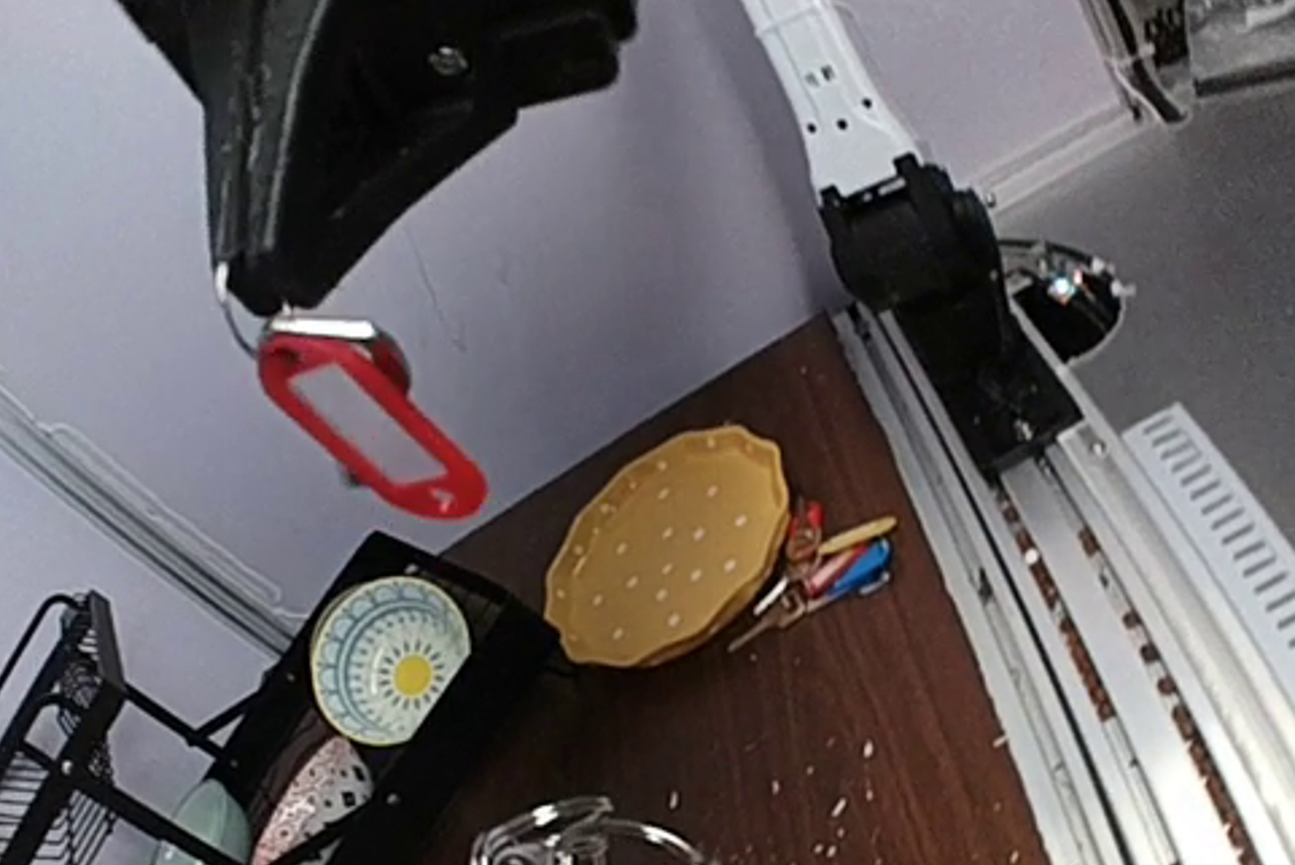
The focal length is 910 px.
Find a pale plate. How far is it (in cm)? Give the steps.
Position in the image: (391, 645)
Edges: (332, 723), (433, 586)
Apparent size = √((433 - 332)² + (723 - 586)²) = 170 px
Physical size ≈ 12.3 cm
Distance from the camera = focal length · physical size / apparent size = 910 · 12.3 / 170 = 65.8 cm
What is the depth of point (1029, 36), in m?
0.596
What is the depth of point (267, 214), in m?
0.117
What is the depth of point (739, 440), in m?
0.627
